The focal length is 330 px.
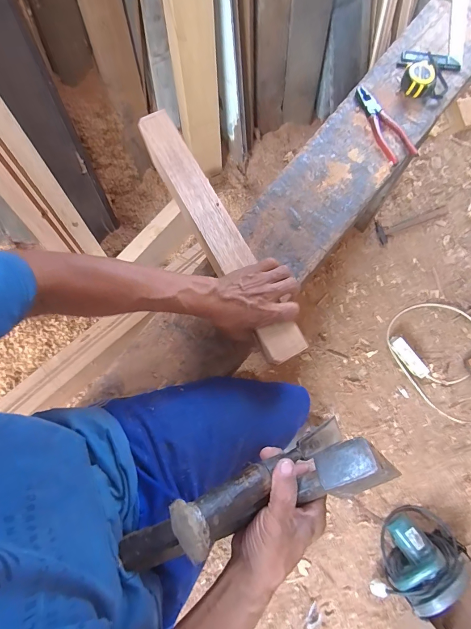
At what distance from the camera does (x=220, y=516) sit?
29.8 centimetres

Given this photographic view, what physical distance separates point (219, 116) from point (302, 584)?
1.50 metres

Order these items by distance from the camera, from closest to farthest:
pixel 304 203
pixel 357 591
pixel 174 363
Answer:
1. pixel 174 363
2. pixel 304 203
3. pixel 357 591

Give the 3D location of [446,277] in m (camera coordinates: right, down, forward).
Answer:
(0.796, -0.141, 1.257)

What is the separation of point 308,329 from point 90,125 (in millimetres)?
917

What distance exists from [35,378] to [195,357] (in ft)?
1.39

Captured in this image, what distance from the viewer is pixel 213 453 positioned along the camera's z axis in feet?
1.60

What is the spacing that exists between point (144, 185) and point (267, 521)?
0.96 meters

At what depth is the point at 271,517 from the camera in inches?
12.67

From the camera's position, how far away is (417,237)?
128.7 cm

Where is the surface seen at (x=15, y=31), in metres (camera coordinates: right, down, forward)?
(-0.339, -0.438, 0.514)

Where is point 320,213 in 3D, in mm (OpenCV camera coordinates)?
(171, -203, 669)

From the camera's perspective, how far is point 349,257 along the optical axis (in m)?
1.27

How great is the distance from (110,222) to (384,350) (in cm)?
101.4

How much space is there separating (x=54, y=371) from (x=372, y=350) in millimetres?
1020

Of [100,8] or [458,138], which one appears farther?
[458,138]

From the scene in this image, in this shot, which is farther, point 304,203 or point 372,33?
point 372,33

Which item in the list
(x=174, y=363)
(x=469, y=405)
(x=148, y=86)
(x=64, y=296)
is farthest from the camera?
(x=469, y=405)

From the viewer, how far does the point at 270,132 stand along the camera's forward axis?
1.22 meters

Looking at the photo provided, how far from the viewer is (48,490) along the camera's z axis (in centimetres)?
31.3

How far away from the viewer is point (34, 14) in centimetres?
64.5

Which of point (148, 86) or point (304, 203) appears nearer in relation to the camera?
point (304, 203)

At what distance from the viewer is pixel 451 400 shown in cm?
115.8
